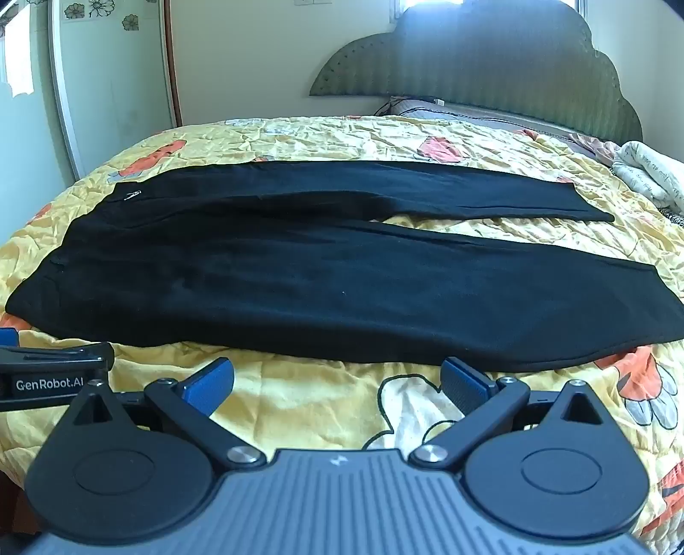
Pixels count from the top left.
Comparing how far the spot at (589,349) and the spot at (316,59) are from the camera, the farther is the spot at (316,59).
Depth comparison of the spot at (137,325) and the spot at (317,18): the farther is the spot at (317,18).
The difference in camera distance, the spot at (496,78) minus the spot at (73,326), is 100.9 cm.
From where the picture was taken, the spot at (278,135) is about 61.8 cm away.
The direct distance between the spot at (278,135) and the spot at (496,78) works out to 130.0 cm.
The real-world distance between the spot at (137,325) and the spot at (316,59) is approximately 155.3 cm.
